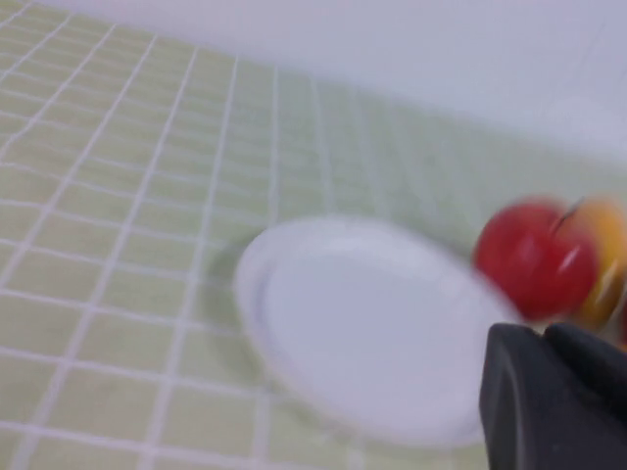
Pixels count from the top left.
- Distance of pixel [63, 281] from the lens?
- It's about 322 mm away.
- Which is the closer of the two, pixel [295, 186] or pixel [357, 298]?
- Pixel [357, 298], it seems.
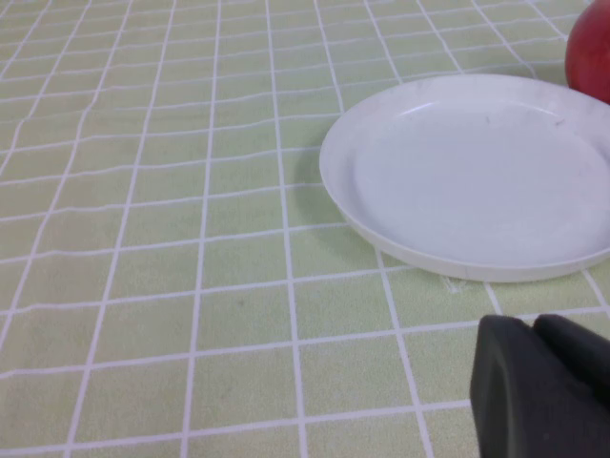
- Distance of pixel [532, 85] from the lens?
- It's about 379 mm away.
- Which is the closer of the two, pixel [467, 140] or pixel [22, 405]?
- Pixel [22, 405], it seems.
